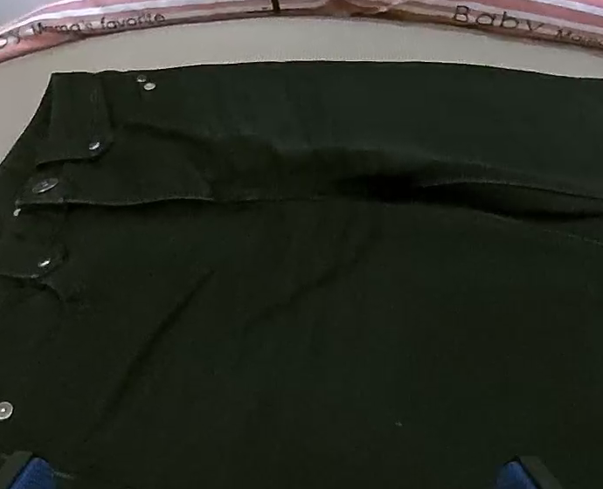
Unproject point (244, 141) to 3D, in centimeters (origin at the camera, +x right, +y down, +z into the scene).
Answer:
(-3.6, -6.5, 33.7)

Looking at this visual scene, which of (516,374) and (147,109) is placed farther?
(147,109)

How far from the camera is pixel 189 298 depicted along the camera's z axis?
0.872 feet

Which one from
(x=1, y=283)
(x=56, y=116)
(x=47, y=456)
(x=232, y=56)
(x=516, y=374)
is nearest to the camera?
(x=47, y=456)

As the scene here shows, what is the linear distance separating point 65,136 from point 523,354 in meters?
0.34

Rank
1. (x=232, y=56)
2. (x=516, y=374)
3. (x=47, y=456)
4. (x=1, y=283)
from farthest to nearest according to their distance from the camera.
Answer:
1. (x=232, y=56)
2. (x=1, y=283)
3. (x=516, y=374)
4. (x=47, y=456)

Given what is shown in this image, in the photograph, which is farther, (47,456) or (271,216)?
(271,216)

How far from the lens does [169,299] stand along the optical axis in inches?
10.46

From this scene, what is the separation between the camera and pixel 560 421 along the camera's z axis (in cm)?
21.3

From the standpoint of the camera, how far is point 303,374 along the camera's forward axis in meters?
0.23

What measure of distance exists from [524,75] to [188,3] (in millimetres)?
345

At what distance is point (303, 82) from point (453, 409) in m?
0.30

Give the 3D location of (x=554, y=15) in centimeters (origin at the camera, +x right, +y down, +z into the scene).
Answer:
(26.1, -24.2, 48.0)

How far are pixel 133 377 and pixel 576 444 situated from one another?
203 millimetres

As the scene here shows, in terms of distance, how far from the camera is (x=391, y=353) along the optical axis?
24.2 cm

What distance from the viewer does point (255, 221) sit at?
0.990 ft

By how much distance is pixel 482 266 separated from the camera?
27.8 centimetres

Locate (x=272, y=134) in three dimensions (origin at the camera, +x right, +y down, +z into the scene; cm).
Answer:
(-2.0, -7.7, 37.2)

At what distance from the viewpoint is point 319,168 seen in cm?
31.8

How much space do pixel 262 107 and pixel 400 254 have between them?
0.587 feet

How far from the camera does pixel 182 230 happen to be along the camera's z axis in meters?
0.30

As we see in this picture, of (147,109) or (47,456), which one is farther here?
(147,109)

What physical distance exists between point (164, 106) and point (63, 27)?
0.842ft
